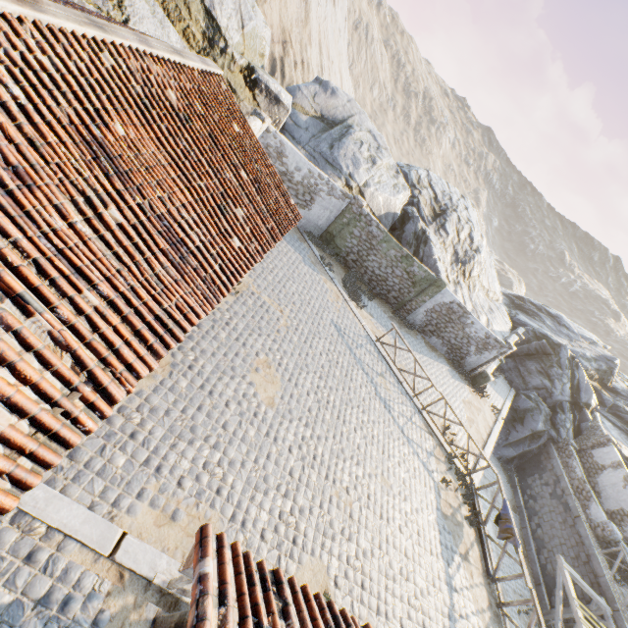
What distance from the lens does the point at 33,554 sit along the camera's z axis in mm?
4293

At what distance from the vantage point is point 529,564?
1766cm

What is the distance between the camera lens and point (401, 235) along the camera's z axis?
766 inches

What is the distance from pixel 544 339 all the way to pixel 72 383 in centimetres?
3247

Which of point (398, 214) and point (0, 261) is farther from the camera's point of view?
point (398, 214)

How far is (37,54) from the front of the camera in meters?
3.82

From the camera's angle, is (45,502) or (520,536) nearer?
(45,502)

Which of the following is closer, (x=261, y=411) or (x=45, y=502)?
(x=45, y=502)

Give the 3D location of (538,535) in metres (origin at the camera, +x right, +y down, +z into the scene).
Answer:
(13.39, 13.21, 18.75)

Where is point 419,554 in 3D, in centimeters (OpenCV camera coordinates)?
(290, 663, 864)

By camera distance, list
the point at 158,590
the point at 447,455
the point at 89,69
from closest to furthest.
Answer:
the point at 89,69 → the point at 158,590 → the point at 447,455

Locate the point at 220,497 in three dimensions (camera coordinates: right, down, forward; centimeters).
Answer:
(-187, 367, 626)

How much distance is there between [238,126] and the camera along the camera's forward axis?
26.4ft

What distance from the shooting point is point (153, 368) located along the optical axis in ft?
12.1

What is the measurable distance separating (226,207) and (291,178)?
10.5m

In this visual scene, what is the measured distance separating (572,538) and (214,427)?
22.2 meters

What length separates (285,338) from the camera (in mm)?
10625

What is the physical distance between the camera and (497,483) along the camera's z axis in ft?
38.4

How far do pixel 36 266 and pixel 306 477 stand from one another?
7060 millimetres

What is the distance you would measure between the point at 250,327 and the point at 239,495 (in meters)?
4.74

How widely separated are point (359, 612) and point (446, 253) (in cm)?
2166

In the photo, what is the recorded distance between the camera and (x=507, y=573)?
1595 centimetres

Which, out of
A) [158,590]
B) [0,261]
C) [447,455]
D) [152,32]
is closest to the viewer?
[0,261]
